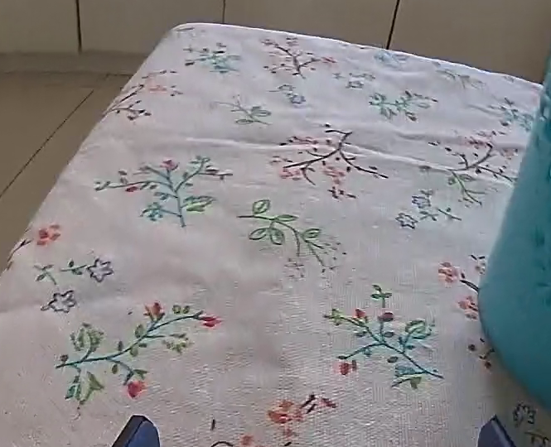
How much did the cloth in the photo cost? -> Can't tell from the photo
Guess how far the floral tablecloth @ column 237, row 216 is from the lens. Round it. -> 21 centimetres
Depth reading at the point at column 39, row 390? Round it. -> 14 centimetres
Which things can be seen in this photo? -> A patterned cloth, a rounded object at the right, gripper tips and a tiled floor
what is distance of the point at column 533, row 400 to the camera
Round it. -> 15 centimetres
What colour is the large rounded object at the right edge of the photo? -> The object at the right edge is teal blue.
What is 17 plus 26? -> 43
